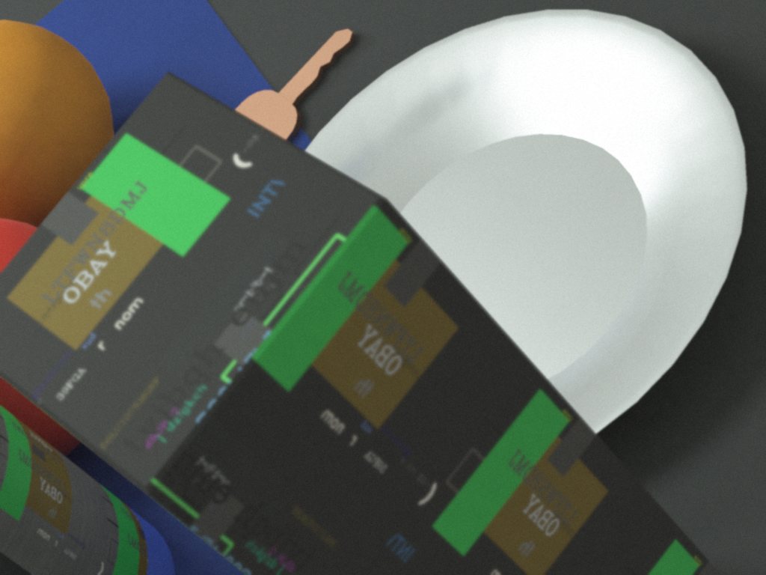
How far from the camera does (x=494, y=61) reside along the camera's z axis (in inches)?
28.73

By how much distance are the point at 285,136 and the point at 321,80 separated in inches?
0.97

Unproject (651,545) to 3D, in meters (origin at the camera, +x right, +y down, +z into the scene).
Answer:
(0.058, 0.056, 0.519)

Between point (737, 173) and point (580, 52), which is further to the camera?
point (580, 52)

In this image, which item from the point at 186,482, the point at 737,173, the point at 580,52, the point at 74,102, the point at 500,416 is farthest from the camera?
the point at 74,102

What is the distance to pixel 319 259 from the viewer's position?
0.423 meters

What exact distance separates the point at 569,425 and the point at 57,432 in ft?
0.878

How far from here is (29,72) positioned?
30.12 inches

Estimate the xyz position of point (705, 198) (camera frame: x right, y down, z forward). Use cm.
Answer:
(8.9, -2.5, 66.4)

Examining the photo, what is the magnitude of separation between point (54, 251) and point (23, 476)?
7.88 inches

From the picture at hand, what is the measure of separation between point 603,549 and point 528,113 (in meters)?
0.239

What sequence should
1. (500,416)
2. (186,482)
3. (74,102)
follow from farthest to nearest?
(74,102) → (500,416) → (186,482)

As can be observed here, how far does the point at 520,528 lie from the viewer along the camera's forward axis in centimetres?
48.7

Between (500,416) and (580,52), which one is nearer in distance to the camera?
(500,416)

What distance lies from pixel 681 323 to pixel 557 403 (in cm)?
17.1

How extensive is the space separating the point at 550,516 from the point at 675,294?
173 millimetres

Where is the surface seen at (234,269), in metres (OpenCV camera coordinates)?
(-0.027, -0.003, 0.432)

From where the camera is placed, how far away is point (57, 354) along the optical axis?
17.44 inches

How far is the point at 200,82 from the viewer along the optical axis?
0.811 m

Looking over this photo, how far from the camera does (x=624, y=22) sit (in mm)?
707

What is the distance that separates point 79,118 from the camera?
30.37 inches

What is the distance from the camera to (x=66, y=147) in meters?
0.768
